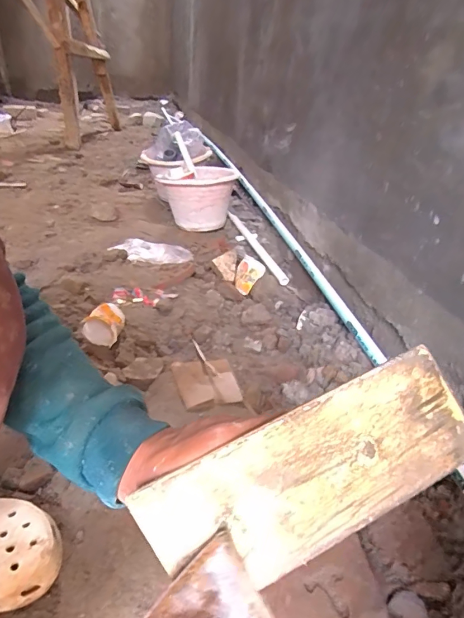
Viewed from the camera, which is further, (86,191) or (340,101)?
(86,191)

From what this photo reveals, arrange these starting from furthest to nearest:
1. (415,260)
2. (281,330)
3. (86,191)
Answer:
1. (86,191)
2. (281,330)
3. (415,260)

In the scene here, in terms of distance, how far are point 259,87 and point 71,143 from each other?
117.7 centimetres

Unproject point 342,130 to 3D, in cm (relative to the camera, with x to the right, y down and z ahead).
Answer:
(24.6, -39.9, 91.9)

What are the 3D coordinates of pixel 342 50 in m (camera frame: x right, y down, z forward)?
(0.240, -0.567, 0.897)

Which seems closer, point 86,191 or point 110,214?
point 110,214

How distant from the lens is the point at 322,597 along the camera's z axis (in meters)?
0.419

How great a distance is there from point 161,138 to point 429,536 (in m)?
1.387

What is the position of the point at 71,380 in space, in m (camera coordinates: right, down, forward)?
(-0.111, 0.049, 0.282)

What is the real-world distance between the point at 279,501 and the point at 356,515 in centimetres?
4.2

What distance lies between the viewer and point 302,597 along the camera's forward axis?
41.9cm

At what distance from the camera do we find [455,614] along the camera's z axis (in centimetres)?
44.7

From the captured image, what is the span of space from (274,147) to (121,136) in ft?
5.558

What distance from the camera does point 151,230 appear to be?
1.308m

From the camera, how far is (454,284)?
57.9cm

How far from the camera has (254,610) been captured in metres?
0.228

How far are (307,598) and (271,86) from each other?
1398mm

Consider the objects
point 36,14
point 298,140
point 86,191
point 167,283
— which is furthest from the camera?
point 36,14

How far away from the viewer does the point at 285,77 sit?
1.220 metres

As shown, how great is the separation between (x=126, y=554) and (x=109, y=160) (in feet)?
6.287

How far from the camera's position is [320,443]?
0.746 ft

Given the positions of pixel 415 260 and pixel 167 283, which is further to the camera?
pixel 167 283

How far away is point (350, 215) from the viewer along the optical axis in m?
0.838
